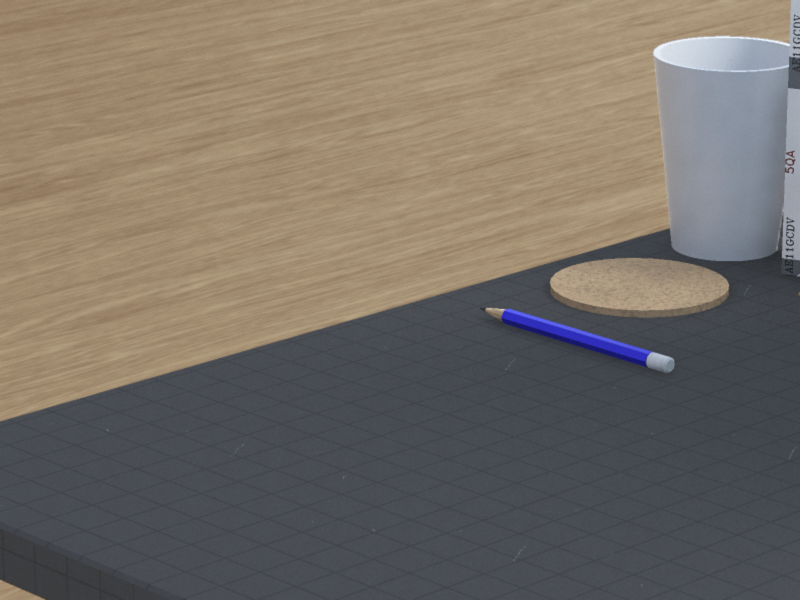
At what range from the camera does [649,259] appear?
6.392 ft

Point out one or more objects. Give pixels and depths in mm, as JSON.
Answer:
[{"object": "cup", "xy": [724, 144], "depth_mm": 1931}, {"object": "pencil", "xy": [583, 339], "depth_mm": 1804}]

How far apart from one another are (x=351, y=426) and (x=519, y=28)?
4887 millimetres

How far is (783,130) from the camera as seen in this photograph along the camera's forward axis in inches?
76.39

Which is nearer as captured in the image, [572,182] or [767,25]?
[572,182]

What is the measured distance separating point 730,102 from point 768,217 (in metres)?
0.08

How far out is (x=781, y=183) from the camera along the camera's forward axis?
1957mm

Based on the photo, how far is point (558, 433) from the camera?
1.68 metres

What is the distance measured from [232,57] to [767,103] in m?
4.42

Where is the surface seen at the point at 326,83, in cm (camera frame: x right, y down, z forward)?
(-12.9, -38.1, 611.9)

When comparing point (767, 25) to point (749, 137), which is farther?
point (767, 25)

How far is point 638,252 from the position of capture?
197.6cm

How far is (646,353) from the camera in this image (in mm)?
1774

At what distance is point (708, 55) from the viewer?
6.541ft

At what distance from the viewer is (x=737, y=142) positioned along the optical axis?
1930 mm

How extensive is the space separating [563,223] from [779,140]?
3.33 meters

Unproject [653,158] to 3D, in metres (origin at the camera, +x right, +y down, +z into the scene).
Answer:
(0.411, -0.229, 5.632)

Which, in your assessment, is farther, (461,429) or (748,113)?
(748,113)
